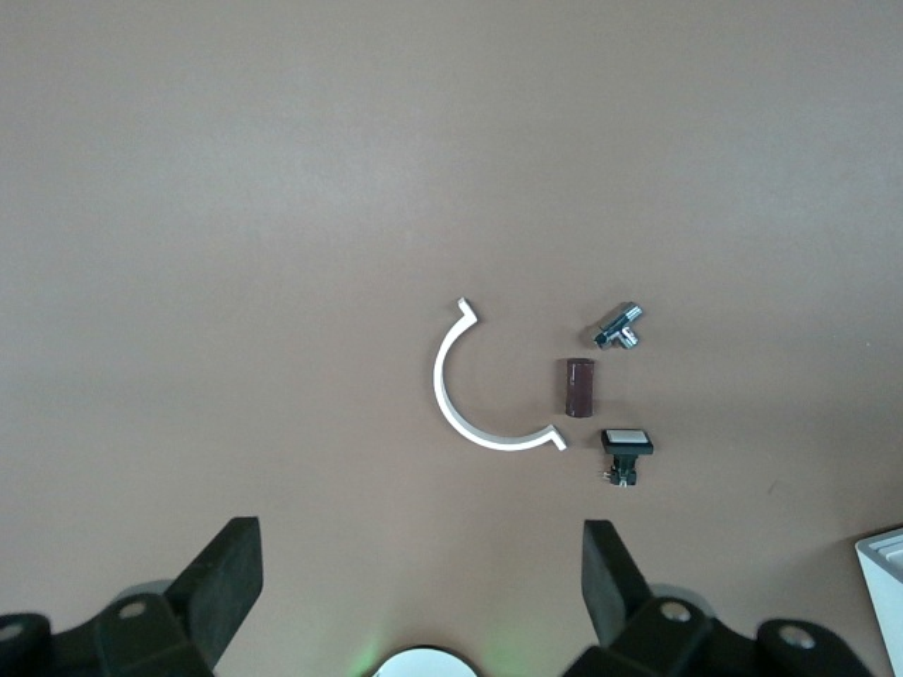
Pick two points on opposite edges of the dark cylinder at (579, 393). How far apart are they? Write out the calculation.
Physical size ≈ 6.3 cm
Edges: (578, 417), (581, 359)
Apparent size = √((581 − 578)² + (417 − 359)²) = 58 px
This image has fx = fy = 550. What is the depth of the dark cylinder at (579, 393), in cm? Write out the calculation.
Distance from the camera = focal length × physical size / apparent size = 550 × 6.3 / 58 = 59.7 cm
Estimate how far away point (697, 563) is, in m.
0.639
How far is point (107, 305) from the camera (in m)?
0.634
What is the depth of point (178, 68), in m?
0.578
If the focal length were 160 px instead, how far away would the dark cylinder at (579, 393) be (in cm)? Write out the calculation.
Distance from the camera = focal length × physical size / apparent size = 160 × 6.3 / 58 = 17.4 cm
